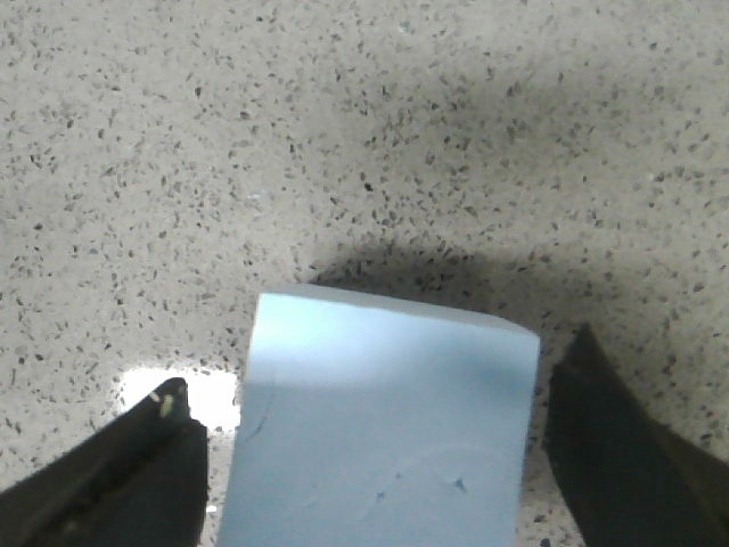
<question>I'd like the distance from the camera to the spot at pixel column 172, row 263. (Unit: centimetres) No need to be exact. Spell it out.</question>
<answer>Seventeen centimetres</answer>
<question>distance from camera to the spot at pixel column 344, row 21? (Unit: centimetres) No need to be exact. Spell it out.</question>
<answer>Eighteen centimetres</answer>
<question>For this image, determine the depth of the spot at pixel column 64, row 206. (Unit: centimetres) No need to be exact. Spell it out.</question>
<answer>Eighteen centimetres</answer>
